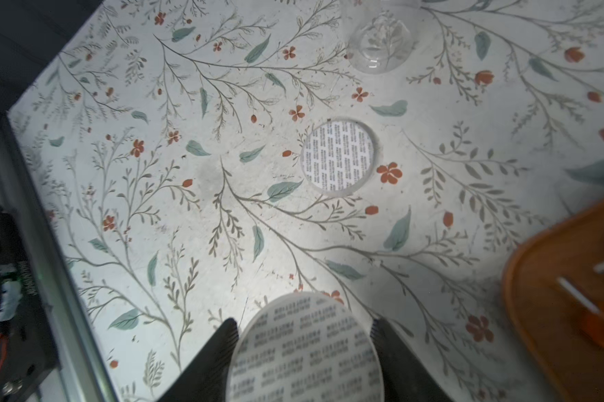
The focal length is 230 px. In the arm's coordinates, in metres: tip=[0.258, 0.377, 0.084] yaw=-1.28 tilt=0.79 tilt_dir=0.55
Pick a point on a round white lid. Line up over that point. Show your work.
Round white lid: pixel (306, 360)
Where the gripper would land: (309, 333)
Gap right in the image ≈ 0.003 m
Gap up in the image ≈ -0.005 m
Image right, in the arm's axes = (cos(yaw), sin(yaw)) = (cos(-1.28), sin(-1.28)) = (0.287, -0.958)
Image up, in the arm's axes = (-sin(yaw), cos(yaw)) = (0.958, 0.287)
Move = gap right · image right + gap up · image up = 0.003 · (0.287, -0.958) + (-0.005) · (0.958, 0.287) = (-0.004, -0.004) m
New position = tip + move = (0.258, 0.377) + (-0.004, -0.004) = (0.254, 0.373) m
Length of the move = √((-0.004)² + (-0.004)²) = 0.006 m
Lined up before moving (within 0.02 m)? 0.006 < 0.02, so yes
